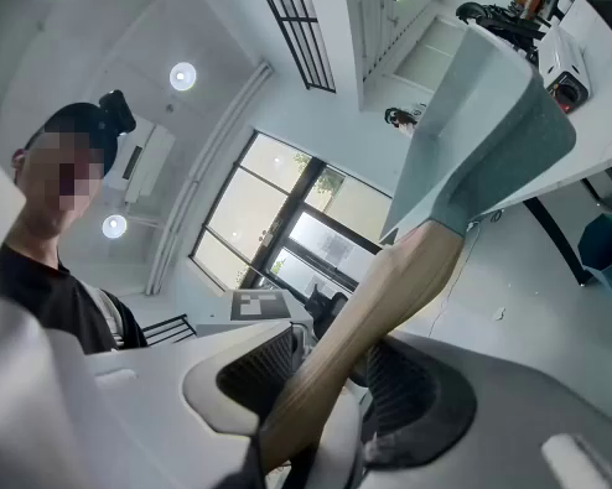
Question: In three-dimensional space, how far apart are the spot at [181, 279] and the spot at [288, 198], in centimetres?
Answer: I'd say 330.9 centimetres.

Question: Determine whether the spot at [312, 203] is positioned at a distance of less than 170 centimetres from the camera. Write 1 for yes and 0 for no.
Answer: 0

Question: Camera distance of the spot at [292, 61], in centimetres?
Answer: Looks like 271.6 centimetres.

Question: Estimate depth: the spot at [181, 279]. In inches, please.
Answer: Its depth is about 167.4 inches.

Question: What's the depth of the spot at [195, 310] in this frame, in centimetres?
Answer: It's about 412.4 centimetres away.

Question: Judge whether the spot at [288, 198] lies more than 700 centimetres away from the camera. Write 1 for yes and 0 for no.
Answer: 0

